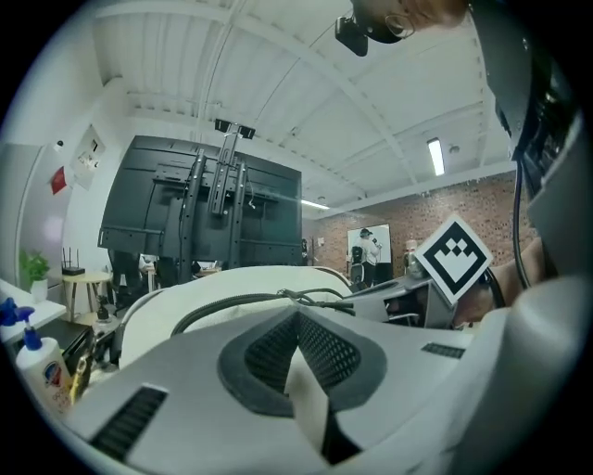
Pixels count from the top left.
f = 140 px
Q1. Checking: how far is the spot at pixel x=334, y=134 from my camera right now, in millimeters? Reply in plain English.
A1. The range from the camera to the spot at pixel x=334, y=134 is 2030 mm.

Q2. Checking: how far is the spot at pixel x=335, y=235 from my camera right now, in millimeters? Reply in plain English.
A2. The range from the camera to the spot at pixel x=335, y=235 is 4912 mm.

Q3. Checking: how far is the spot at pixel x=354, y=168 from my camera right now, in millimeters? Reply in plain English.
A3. The range from the camera to the spot at pixel x=354, y=168 is 3002 mm.

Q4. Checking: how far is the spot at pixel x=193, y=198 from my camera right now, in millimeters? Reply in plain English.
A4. The range from the camera to the spot at pixel x=193, y=198 is 523 mm.

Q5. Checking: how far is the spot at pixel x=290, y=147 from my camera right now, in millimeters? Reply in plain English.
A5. The range from the camera to the spot at pixel x=290, y=147 is 2434 mm.

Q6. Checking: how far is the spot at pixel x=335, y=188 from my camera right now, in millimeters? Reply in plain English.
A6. The range from the camera to the spot at pixel x=335, y=188 is 4044 mm.

